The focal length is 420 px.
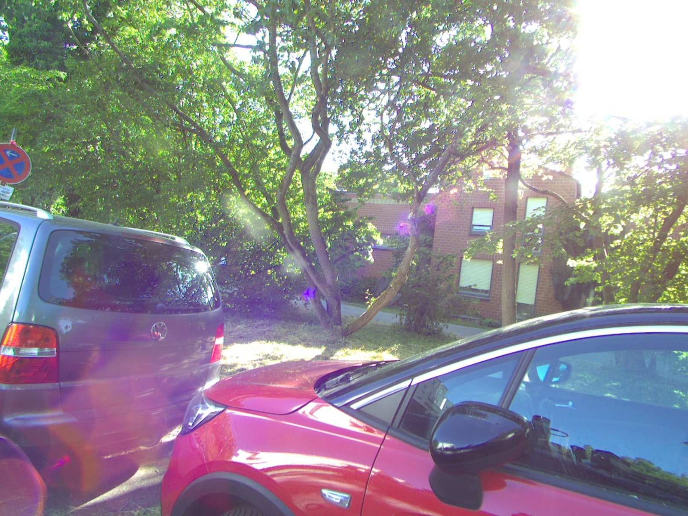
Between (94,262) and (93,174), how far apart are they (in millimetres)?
6115

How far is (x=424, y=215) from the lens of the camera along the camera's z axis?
68.8ft

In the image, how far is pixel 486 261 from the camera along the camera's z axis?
1910 cm

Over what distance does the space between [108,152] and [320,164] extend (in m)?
4.76

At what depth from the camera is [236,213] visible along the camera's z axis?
10.4m

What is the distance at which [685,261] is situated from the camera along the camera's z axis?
8177mm

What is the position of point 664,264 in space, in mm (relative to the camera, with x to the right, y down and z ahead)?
(6510, 120, 8646)

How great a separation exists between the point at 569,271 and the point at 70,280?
17.4 m

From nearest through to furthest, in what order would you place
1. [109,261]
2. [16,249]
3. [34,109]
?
[16,249] < [109,261] < [34,109]

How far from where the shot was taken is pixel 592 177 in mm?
3825

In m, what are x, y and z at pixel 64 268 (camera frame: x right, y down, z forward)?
(-1.61, 0.06, 2.44)

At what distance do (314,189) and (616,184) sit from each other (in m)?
4.62

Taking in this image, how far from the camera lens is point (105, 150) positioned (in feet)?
28.0

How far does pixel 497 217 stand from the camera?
1889cm

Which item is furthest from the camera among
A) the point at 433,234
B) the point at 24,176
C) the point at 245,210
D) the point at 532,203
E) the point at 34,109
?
the point at 433,234

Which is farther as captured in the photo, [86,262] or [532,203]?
[532,203]

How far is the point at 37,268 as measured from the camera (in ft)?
7.52

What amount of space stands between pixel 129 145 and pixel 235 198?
8.16 feet

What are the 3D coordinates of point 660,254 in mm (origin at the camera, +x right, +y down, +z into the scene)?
(6026, -70, 8117)

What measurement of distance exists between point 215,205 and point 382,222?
15896mm

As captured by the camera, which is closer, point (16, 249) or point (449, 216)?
point (16, 249)

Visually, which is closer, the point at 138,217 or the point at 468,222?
the point at 138,217

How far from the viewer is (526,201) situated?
60.4 ft
